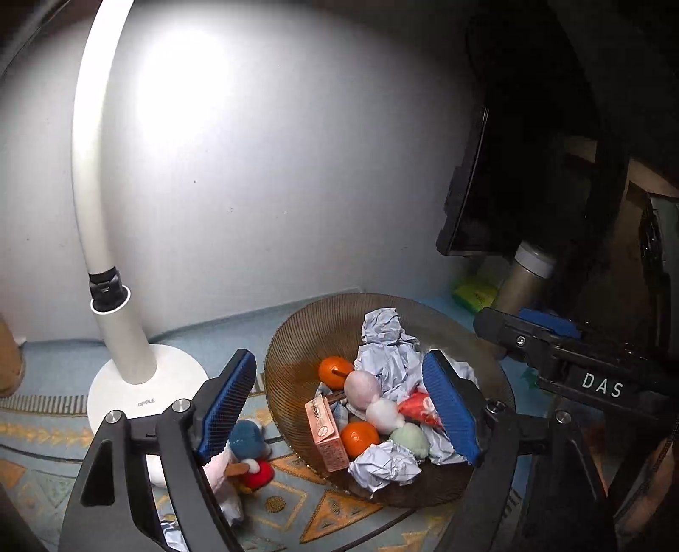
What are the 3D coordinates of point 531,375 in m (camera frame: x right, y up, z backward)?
(0.345, -0.162, -0.347)

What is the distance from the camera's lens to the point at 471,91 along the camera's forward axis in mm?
301

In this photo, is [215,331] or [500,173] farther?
[215,331]

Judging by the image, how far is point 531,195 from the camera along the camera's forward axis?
11.17 inches

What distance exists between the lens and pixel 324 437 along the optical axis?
17.0 cm

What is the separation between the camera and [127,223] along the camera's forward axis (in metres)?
0.202

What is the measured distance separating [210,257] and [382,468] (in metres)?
0.270

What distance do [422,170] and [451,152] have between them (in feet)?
0.236

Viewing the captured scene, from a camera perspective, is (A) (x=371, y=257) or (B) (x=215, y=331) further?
(A) (x=371, y=257)

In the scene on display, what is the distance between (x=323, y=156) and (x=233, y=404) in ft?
0.878

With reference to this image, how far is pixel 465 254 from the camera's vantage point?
1.014ft

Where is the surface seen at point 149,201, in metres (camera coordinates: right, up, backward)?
(-0.190, 0.084, -0.205)

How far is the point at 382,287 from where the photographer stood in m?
0.440

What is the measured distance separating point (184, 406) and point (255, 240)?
0.242m

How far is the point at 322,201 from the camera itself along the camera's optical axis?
0.303 metres

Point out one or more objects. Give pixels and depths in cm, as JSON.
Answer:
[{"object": "plush toys", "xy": [246, 458], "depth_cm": 17.6}, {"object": "woven bowl", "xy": [296, 339], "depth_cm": 28.4}, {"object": "pink card box", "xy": [326, 432], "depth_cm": 17.3}]

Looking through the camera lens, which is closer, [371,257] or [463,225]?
[463,225]

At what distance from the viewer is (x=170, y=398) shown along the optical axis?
0.694 feet
